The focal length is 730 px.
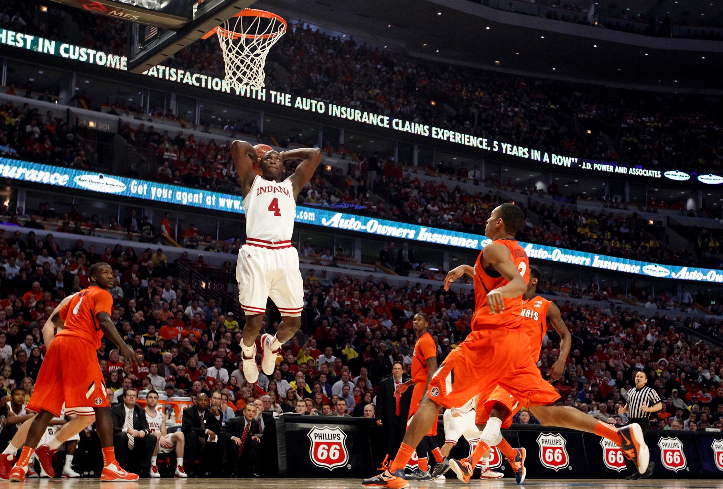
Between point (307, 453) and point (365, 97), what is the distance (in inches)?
942

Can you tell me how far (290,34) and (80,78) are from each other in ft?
33.1

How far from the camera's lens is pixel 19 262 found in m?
18.2

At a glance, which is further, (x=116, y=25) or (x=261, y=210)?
(x=116, y=25)

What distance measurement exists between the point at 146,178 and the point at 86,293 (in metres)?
16.9

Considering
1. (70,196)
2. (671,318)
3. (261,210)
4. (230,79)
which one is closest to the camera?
(261,210)

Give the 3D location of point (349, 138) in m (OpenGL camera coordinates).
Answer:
(-0.58, 4.92, -33.97)

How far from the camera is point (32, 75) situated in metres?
26.8

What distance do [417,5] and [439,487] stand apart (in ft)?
101

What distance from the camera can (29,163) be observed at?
72.0ft

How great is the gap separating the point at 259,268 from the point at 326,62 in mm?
27120

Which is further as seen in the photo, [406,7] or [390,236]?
[406,7]

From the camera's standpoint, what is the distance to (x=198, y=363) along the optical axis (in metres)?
14.7

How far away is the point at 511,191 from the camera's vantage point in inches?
1406

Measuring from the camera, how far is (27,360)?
1313 centimetres

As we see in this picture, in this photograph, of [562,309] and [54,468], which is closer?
[54,468]

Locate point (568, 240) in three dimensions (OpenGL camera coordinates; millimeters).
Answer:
(9654, 189, -33985)

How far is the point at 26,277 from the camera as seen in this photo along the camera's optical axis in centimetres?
1745

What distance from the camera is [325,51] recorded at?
112ft

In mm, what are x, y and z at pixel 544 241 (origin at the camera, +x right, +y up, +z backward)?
(8206, 123, -32612)

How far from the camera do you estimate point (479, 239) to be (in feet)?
102

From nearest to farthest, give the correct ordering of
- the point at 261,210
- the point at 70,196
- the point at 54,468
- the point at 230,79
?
1. the point at 261,210
2. the point at 54,468
3. the point at 230,79
4. the point at 70,196

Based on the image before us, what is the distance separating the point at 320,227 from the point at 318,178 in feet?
7.41
